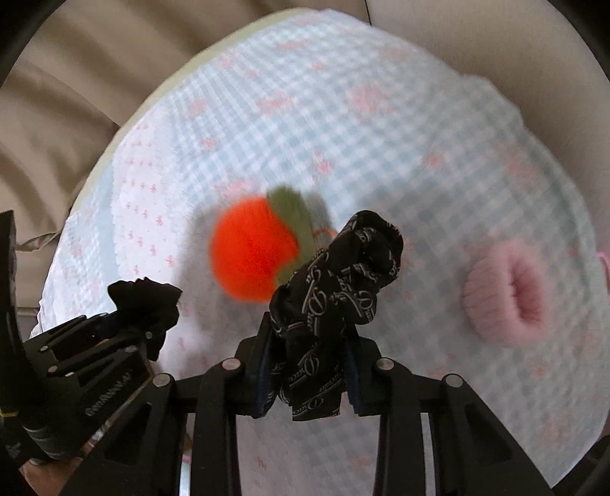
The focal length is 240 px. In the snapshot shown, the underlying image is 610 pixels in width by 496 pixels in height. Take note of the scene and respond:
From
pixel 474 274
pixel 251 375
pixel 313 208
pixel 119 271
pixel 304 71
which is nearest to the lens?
pixel 251 375

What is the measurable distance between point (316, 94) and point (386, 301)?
227 millimetres

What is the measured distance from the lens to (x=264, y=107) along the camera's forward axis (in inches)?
9.25

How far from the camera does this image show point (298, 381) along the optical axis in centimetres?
9.2

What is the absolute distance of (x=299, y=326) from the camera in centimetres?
9.5

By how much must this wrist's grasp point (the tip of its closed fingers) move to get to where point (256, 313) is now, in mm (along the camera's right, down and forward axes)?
(-45, 13, 69)

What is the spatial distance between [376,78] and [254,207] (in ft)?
0.689

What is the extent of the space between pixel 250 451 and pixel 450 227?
283 mm

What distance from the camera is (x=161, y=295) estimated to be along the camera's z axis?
0.477 feet

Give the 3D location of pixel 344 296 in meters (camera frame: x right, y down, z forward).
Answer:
(0.016, 0.016, 0.097)

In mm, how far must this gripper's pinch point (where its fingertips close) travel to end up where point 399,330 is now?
76

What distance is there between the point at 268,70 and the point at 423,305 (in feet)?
1.132

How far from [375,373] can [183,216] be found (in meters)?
0.261

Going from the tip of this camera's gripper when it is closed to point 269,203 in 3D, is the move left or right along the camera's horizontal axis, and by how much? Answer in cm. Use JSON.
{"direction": "left", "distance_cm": 2.5}

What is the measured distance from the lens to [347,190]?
0.617 feet

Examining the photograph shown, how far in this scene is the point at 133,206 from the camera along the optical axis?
29.4cm

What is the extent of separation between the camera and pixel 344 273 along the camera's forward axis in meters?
0.099

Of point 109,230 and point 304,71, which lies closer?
point 304,71

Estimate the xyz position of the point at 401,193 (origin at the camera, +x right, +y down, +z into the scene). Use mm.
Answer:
(77, -52, 173)

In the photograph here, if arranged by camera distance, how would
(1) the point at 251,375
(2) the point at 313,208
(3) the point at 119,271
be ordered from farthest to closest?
(3) the point at 119,271
(2) the point at 313,208
(1) the point at 251,375

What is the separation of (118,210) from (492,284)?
0.503 meters

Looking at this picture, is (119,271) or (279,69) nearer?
(279,69)

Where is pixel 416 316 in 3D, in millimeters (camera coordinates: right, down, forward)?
(81, 43, 156)

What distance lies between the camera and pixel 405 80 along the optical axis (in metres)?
0.188

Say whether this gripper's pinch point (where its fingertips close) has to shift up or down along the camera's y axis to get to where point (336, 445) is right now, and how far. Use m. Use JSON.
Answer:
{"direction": "down", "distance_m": 0.128}

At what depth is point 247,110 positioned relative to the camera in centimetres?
24.3

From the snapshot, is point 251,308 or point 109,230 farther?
point 109,230
